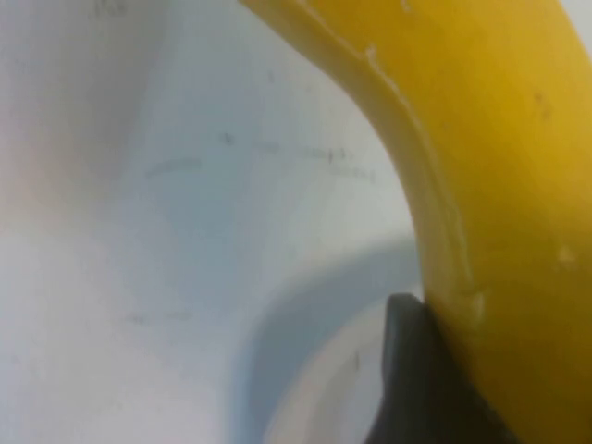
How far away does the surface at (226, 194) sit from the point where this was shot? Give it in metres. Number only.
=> 0.23
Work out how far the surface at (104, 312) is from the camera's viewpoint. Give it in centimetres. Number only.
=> 24
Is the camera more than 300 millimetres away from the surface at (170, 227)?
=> Nope
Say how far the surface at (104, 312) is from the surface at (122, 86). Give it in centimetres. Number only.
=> 9
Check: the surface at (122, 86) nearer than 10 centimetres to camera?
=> Nope
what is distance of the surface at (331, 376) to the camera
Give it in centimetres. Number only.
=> 23
